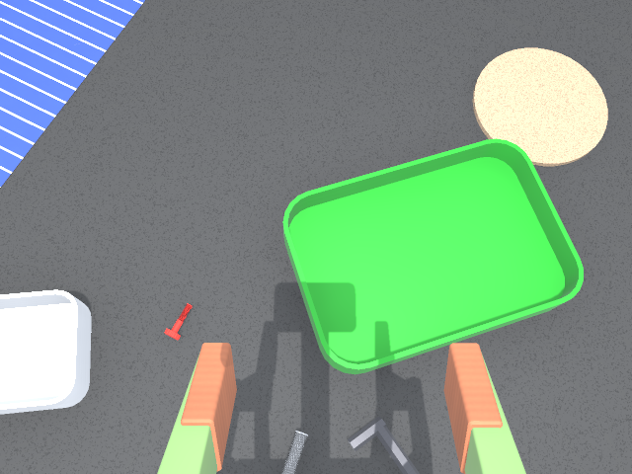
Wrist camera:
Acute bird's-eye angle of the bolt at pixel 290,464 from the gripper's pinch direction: 71°
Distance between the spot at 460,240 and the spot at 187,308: 180 mm
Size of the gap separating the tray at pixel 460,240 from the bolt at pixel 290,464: 42 mm
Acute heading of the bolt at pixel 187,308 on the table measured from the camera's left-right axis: 64°
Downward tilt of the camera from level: 70°
